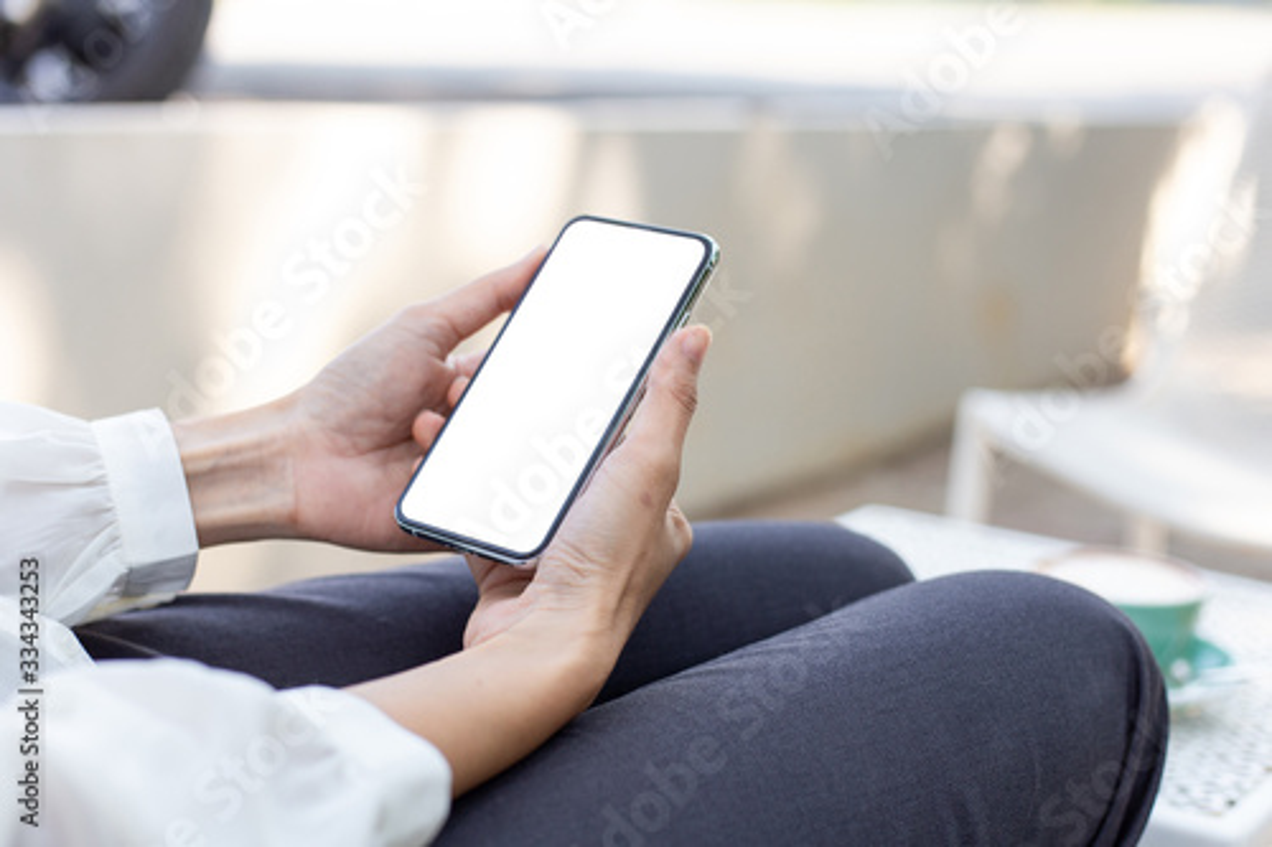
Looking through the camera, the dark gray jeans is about 79.9cm away.
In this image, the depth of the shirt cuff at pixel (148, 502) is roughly 92.4cm.
